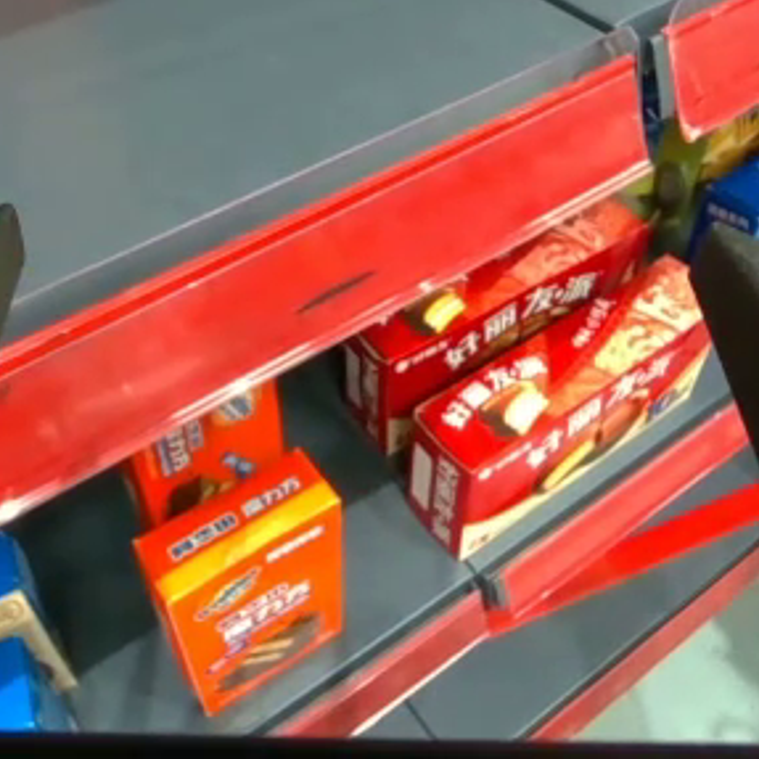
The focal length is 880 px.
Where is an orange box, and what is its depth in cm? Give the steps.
Location: (244, 559)
Edge pixels: (167, 631), (340, 534)
Size in the image = sqrt((340 - 167)^2 + (631 - 534)^2) = 198 px
Physical size: about 10.0 cm
Distance from the camera = focal length * physical size / size in the image = 880 * 10.0 / 198 = 44.4 cm
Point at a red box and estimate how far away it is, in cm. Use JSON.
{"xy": [567, 398], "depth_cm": 54.2}
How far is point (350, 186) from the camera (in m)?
0.249
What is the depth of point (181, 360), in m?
0.234
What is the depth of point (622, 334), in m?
0.570
